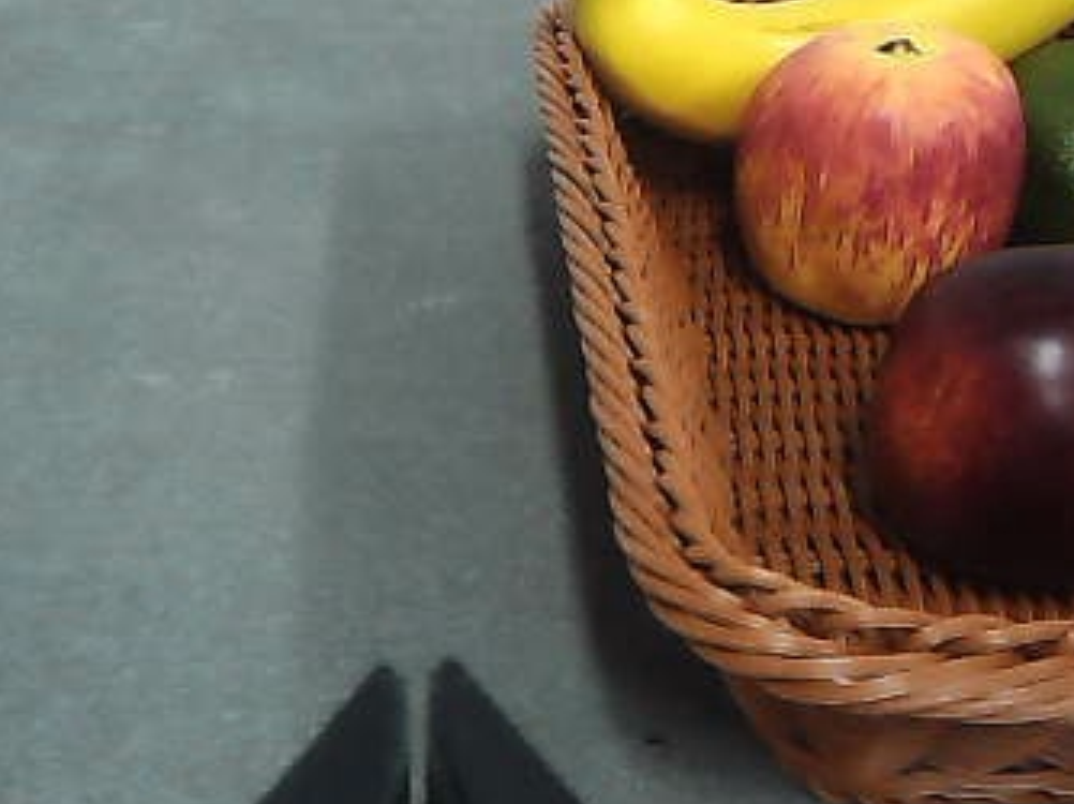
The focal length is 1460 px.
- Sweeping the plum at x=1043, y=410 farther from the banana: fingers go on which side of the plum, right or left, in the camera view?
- Left.
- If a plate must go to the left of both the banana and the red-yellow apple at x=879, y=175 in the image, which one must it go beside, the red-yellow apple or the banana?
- The banana.
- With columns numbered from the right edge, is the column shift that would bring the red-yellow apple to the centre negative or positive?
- Positive.
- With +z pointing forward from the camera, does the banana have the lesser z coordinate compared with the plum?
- No.
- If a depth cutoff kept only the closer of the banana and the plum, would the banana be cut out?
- Yes.
